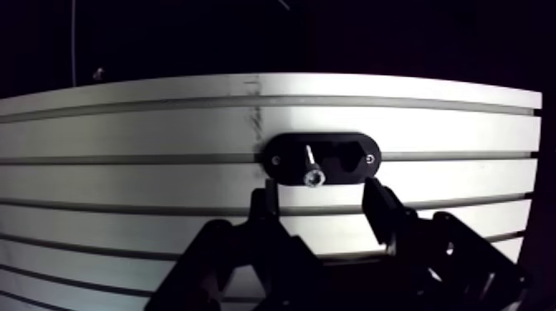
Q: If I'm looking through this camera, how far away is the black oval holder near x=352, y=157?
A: 268 millimeters
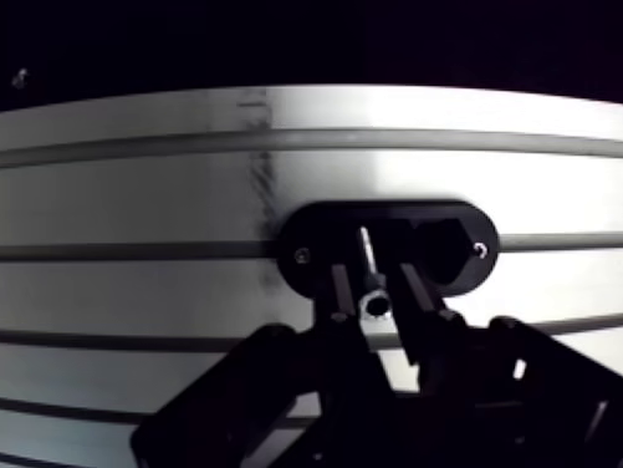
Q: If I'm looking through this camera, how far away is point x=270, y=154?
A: 208 millimeters
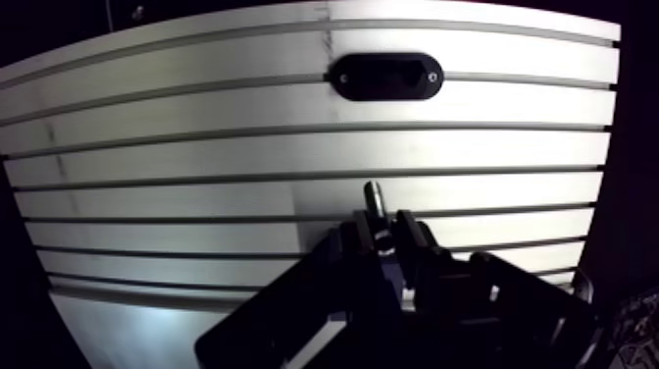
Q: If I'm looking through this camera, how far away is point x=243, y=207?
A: 405 millimeters
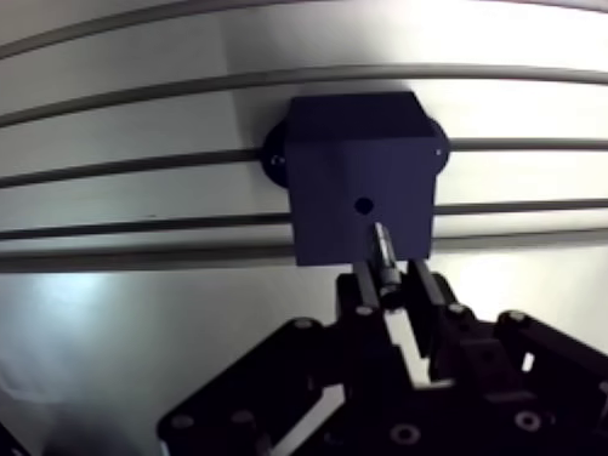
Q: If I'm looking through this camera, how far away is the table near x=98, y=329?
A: 386 millimeters
